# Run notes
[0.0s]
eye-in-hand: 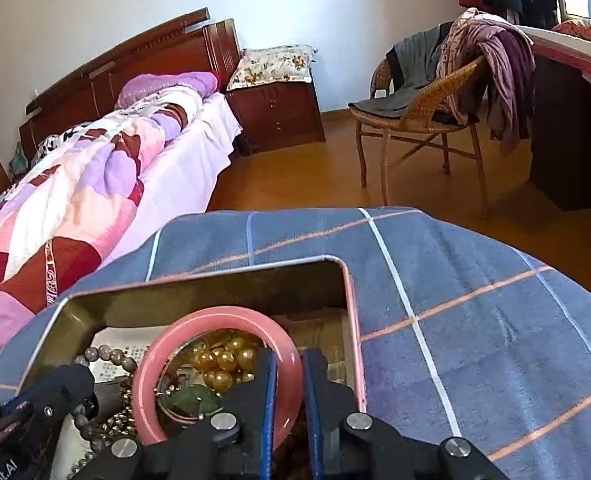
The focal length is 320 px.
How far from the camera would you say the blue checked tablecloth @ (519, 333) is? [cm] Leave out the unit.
13.8
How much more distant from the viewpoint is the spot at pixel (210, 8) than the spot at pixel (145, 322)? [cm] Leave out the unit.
152.6
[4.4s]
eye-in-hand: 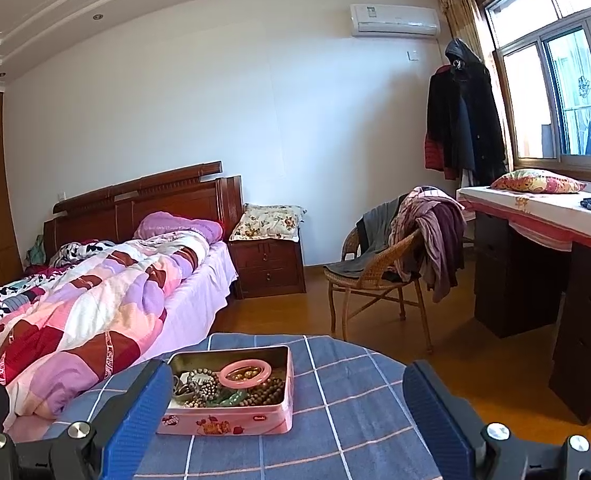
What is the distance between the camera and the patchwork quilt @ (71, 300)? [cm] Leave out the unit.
95.0
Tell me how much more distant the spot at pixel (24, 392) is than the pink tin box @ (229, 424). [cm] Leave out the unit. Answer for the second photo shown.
17.4
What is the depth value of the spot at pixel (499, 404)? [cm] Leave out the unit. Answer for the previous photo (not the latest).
11.6
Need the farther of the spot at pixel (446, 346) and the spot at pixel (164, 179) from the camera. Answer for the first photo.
spot at pixel (164, 179)
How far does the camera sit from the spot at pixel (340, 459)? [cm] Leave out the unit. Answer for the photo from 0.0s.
6.4
